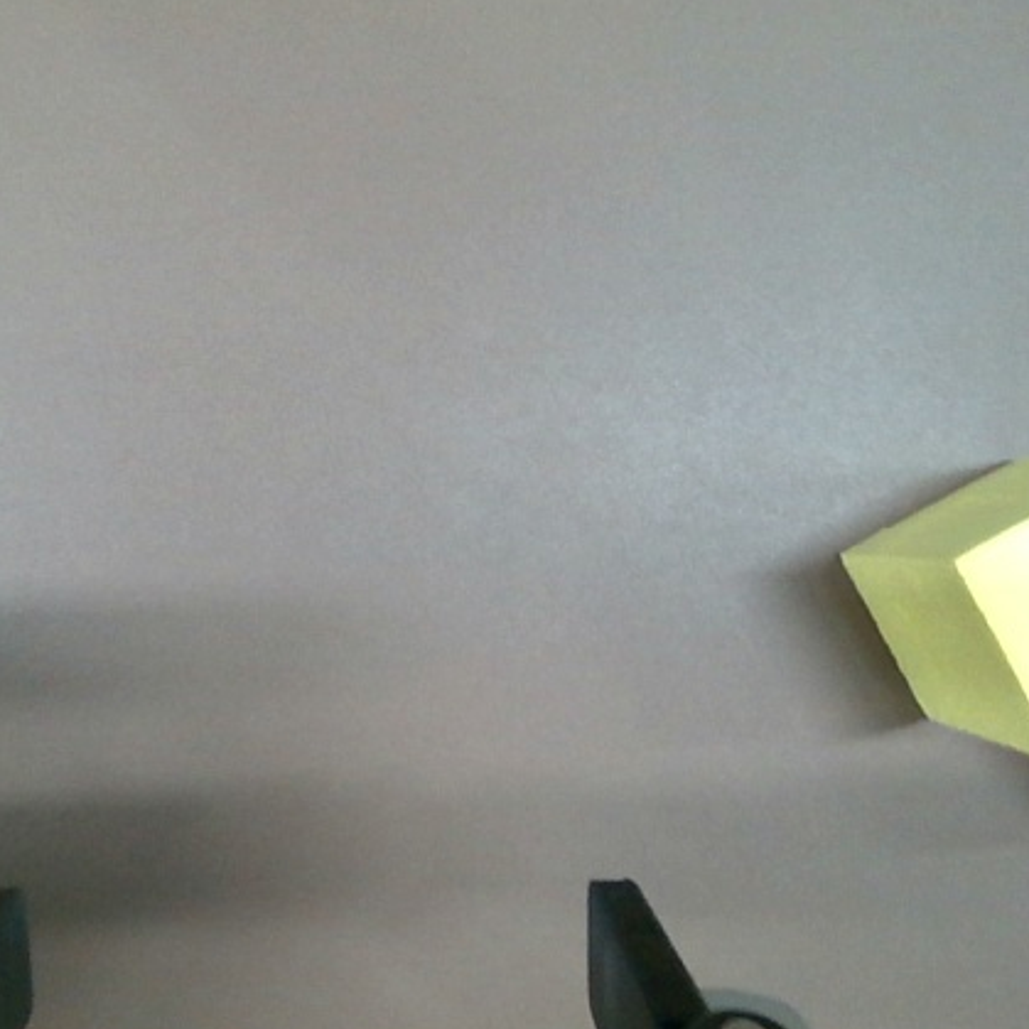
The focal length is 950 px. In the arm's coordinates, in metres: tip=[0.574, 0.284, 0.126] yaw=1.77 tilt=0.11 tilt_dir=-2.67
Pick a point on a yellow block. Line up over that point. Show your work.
Yellow block: pixel (1010, 595)
Spot straight below the gripper: (348, 740)
Error right in the image ≈ 0.172 m
Error up in the image ≈ 0.044 m
Image right, in the arm's axes = (cos(yaw), sin(yaw)) = (cos(1.77), sin(1.77)) = (-0.198, 0.980)
Image up, in the arm's axes = (-sin(yaw), cos(yaw)) = (-0.980, -0.198)
Move = error right · image right + error up · image up = 0.172 · (-0.198, 0.980) + 0.044 · (-0.980, -0.198) = (-0.077, 0.160) m
Target = tip + move = (0.574, 0.284) + (-0.077, 0.160) = (0.497, 0.444) m
Distance to move = √((-0.077)² + 0.160²) = 0.178 m
Already lined up (within 0.02 m)? 0.178 ≥ 0.02, so no
